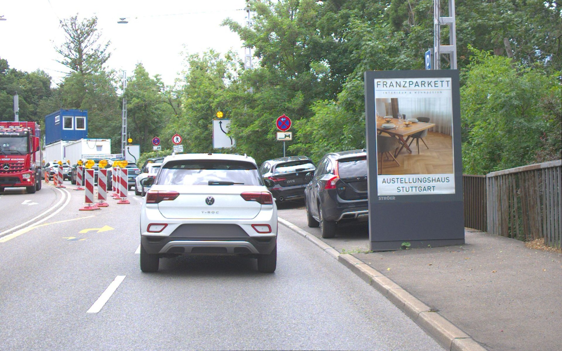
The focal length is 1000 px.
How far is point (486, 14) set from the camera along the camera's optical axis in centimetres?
3228

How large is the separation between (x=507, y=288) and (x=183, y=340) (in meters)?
3.68

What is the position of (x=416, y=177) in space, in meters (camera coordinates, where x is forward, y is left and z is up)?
(14.70, -2.01, -0.08)

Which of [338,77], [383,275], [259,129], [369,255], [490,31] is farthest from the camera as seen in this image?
[338,77]

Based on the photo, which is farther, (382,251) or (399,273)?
(382,251)

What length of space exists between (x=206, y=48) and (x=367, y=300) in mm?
59292

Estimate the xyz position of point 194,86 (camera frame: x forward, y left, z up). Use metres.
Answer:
(68.56, 5.80, 5.83)

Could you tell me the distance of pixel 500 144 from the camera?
79.9 feet

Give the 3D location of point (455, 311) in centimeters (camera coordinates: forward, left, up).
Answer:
(920, -162, -127)

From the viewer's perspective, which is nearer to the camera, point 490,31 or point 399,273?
point 399,273

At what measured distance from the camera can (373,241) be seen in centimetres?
1727

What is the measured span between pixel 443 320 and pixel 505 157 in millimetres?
16273

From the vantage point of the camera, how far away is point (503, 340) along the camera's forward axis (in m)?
7.71

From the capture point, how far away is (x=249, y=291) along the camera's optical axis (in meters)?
11.3

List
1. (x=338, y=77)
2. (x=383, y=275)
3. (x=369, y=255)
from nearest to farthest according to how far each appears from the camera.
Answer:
1. (x=383, y=275)
2. (x=369, y=255)
3. (x=338, y=77)

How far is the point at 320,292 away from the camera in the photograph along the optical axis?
11.6 metres

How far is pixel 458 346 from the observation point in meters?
7.65

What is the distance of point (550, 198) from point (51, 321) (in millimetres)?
7837

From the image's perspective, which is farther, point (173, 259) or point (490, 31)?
point (490, 31)

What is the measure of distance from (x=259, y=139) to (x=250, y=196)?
110 ft

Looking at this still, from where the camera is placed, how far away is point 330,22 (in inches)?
1868

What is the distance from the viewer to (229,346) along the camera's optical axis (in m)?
8.12

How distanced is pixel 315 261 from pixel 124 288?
398cm
